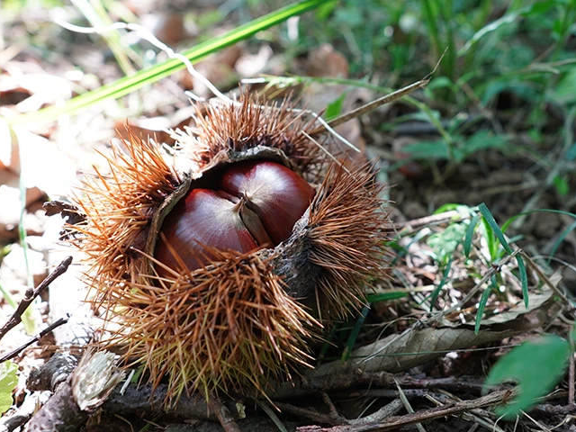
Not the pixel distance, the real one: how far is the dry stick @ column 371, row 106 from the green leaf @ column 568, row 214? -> I'd say 3.0 in.
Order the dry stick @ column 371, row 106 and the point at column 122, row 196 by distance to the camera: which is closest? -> The point at column 122, row 196, it seems.
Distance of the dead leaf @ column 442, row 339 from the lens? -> Looks like 9.3 in.
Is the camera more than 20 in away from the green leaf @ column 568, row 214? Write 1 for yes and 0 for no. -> 0
